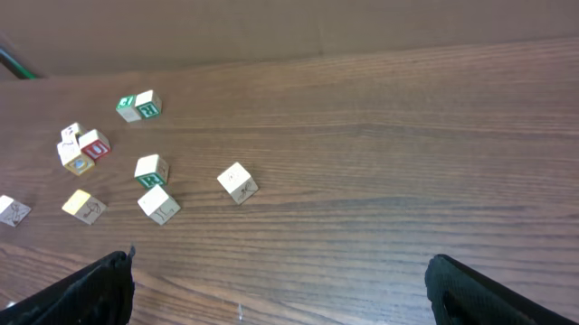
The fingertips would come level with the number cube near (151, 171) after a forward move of two hundred fifty-seven millimetres.
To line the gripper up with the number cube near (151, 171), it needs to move one hundred seventy-two millimetres to the left.
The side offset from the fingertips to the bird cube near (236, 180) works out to fifty-seven millimetres to the left.
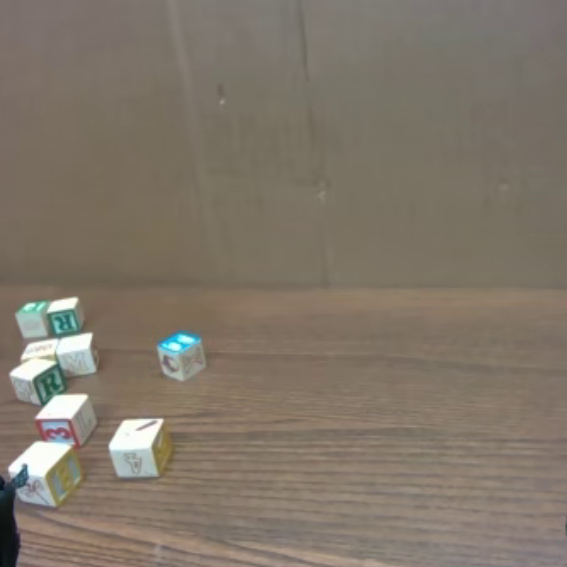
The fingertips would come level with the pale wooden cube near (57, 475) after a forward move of two hundred thirteen millimetres.
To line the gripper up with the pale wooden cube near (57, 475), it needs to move one hundred sixty-seven millimetres to the left.
